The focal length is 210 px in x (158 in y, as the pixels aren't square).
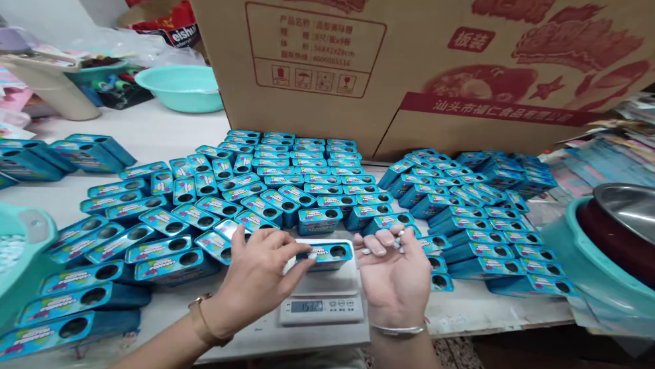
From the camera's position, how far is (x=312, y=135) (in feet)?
1.935

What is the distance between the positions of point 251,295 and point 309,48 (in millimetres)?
520

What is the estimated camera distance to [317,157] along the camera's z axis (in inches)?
20.69

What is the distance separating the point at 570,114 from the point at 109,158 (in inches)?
45.22

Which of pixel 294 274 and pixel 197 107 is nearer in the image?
pixel 294 274

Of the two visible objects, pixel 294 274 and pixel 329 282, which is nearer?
pixel 294 274

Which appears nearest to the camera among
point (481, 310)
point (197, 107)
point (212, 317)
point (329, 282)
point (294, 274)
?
point (212, 317)

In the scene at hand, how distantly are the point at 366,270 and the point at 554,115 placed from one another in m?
0.727

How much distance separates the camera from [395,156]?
26.02 inches

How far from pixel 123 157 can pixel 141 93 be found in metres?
0.430

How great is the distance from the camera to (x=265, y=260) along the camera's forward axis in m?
0.217

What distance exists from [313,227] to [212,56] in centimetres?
48.1

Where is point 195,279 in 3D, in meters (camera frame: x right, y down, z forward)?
(-0.225, 0.216, 0.344)

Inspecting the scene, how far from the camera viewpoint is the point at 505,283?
381 millimetres

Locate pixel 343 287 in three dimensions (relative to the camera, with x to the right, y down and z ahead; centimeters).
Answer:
(2.7, 23.6, 34.7)

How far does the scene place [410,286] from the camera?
0.207 m

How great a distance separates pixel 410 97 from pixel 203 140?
2.426 feet

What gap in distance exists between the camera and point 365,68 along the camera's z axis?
423mm

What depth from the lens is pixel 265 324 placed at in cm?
31.6

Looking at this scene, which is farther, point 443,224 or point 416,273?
point 443,224

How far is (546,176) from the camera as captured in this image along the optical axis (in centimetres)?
60.4

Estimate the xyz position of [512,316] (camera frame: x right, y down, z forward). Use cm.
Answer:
(35.4, 33.4, 37.8)

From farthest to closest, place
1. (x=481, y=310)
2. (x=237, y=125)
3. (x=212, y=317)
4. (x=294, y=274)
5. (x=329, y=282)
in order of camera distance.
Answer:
(x=237, y=125) > (x=481, y=310) > (x=329, y=282) > (x=294, y=274) > (x=212, y=317)
